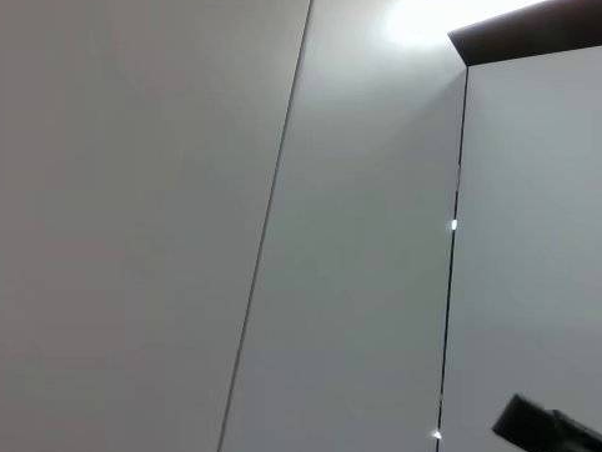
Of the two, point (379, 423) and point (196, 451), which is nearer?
point (196, 451)

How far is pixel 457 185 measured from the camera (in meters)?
1.124

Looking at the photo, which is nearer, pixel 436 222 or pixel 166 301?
pixel 166 301

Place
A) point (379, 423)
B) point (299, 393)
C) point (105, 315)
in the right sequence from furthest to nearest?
point (379, 423)
point (299, 393)
point (105, 315)

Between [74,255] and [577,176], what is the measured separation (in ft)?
2.454

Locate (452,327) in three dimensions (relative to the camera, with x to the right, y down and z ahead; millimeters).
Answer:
(202, 136, 1019)

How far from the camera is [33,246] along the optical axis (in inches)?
18.01

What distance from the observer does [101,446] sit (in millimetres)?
483

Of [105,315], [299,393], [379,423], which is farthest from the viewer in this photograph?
[379,423]

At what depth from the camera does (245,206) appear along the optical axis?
25.59 inches

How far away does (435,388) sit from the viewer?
96.1cm

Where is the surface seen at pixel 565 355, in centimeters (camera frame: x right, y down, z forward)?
(31.5, 15.5, 92.1)

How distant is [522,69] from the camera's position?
116.4 cm

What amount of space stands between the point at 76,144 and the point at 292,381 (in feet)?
0.996

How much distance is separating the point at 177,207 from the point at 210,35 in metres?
0.156

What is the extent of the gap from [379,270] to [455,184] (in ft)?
0.986

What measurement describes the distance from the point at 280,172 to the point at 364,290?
191 mm

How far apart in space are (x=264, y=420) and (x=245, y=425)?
27mm

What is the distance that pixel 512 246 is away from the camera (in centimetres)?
102.8

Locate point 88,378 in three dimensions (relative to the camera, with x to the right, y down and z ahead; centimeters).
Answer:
(-13.6, 9.8, 48.0)

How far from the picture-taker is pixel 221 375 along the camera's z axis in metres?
0.595

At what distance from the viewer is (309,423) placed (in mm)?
698

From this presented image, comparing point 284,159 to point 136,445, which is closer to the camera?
point 136,445
